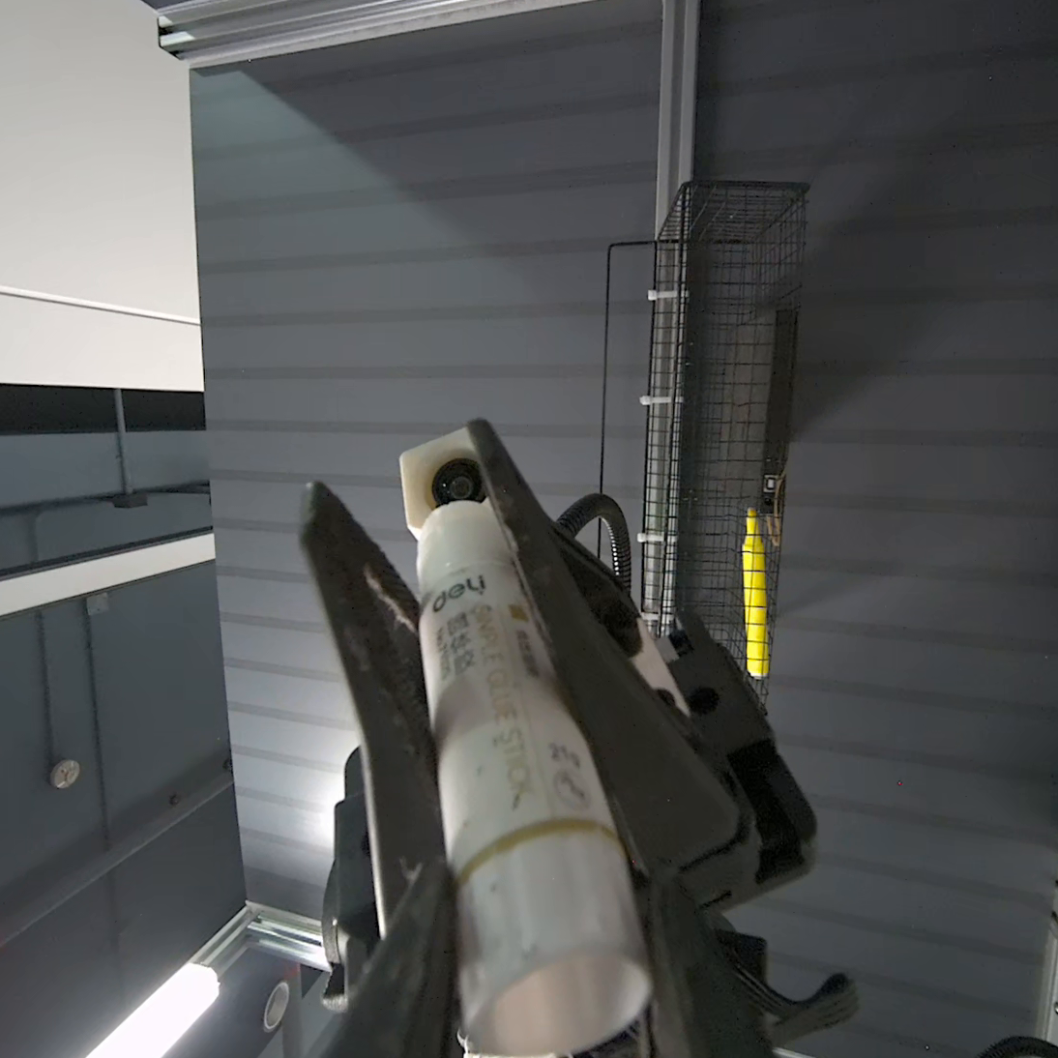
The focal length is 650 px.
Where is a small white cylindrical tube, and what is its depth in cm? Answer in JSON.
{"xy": [550, 938], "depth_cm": 7.7}
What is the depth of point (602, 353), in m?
0.645
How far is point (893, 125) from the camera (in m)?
0.550
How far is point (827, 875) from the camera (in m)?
0.654
